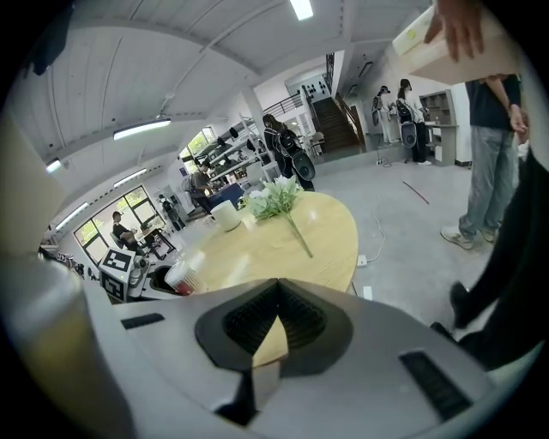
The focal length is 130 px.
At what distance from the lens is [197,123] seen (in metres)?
3.022

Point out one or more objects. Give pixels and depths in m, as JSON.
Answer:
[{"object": "container", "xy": [184, 276], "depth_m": 0.192}]

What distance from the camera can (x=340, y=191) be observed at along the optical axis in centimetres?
203.7

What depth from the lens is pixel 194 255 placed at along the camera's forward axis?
401 millimetres

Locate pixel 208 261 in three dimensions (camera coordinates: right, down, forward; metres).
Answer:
(-0.205, 0.130, 0.334)

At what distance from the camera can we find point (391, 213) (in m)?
1.178

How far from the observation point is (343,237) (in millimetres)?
221

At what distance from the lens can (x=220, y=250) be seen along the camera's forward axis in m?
0.358

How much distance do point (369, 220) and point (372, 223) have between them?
5.5 cm

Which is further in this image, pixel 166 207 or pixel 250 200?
pixel 166 207

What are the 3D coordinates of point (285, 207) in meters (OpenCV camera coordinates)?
(0.018, -0.027, 0.392)

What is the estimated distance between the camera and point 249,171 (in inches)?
109.12

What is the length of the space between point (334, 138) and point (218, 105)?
4260mm

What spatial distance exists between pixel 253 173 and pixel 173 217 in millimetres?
3936

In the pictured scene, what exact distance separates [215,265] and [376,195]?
2010 mm

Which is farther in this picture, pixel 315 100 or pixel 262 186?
pixel 315 100

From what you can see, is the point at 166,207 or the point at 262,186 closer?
the point at 262,186

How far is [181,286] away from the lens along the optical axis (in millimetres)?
186
